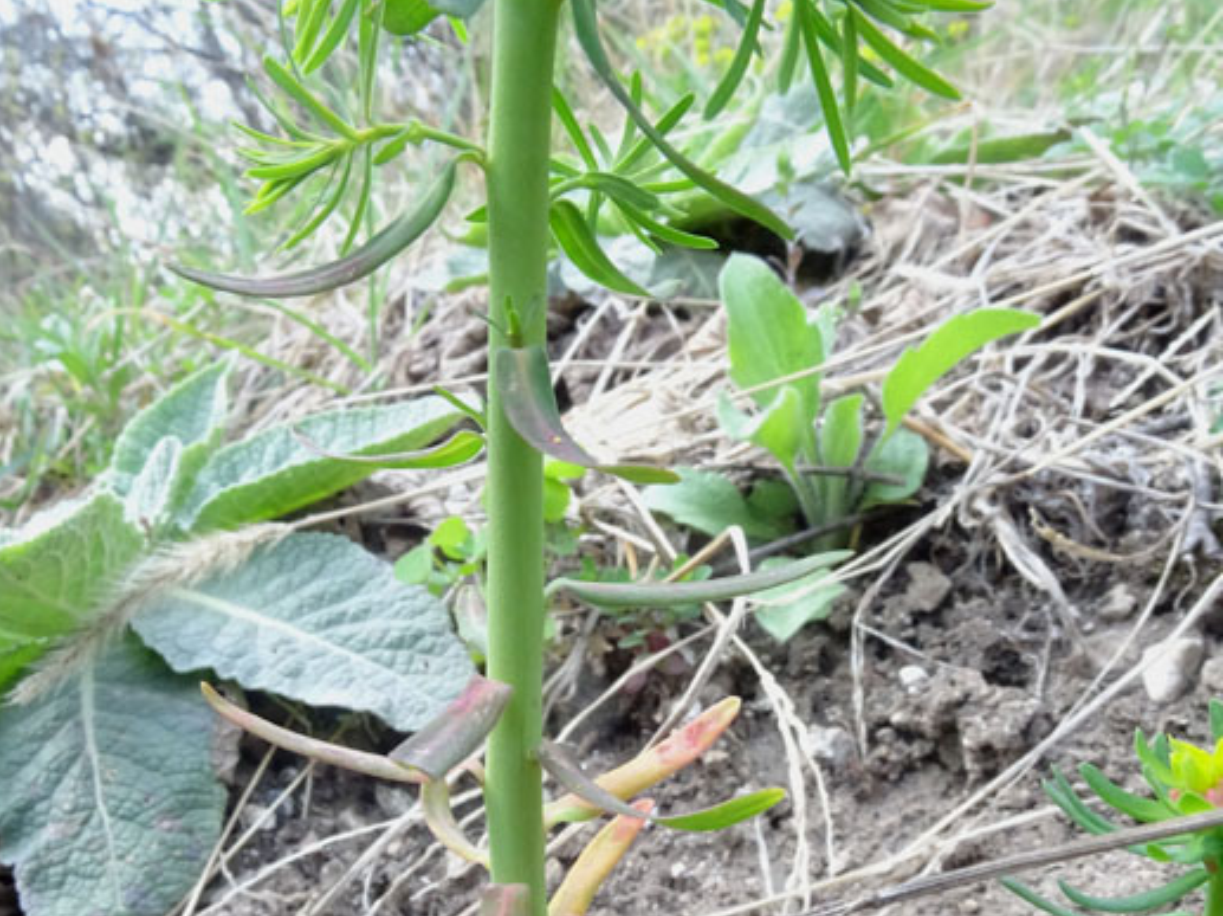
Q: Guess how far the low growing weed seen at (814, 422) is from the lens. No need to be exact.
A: Somewhere near 37 cm.
